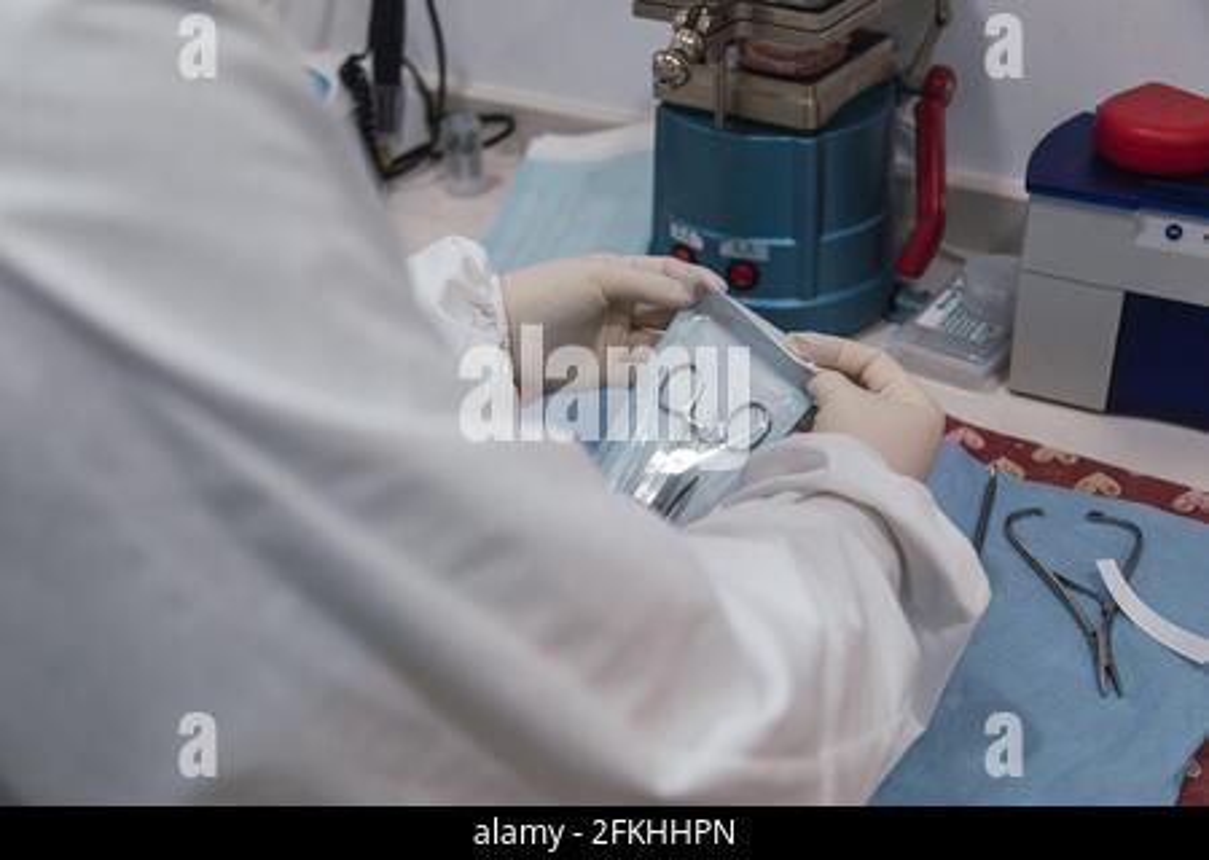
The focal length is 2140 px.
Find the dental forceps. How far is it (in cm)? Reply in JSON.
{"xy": [1078, 589], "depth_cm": 137.5}
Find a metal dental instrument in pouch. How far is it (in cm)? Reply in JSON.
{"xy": [705, 409], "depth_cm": 135.0}
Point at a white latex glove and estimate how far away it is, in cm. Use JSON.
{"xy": [597, 313], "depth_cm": 144.8}
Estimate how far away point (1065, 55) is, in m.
1.649
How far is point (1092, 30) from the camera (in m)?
1.630
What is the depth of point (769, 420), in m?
1.342
